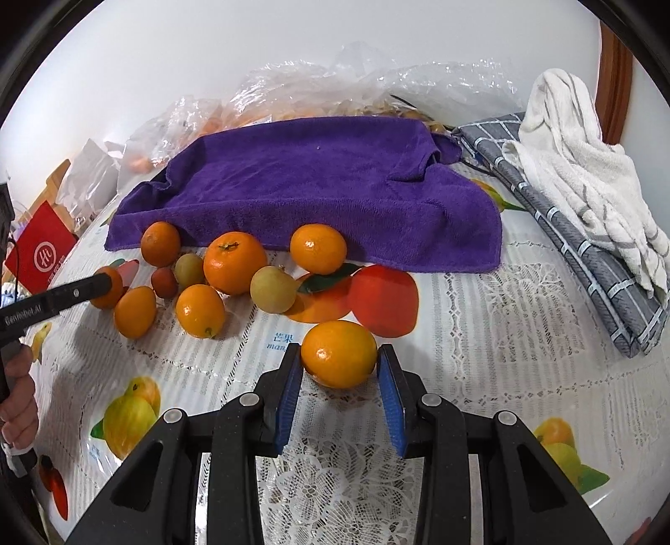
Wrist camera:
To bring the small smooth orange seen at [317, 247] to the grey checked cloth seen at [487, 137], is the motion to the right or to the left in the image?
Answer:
Right
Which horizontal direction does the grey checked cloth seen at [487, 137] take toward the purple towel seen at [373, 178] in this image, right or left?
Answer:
Left
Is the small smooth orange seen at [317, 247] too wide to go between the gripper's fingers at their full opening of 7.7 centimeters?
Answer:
Nope
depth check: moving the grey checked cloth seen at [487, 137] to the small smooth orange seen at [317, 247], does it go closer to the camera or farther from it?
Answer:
Closer
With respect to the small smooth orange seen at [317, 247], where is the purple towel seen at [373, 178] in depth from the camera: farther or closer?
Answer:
Farther
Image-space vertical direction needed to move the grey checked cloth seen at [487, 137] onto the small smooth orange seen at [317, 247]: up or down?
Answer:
Down
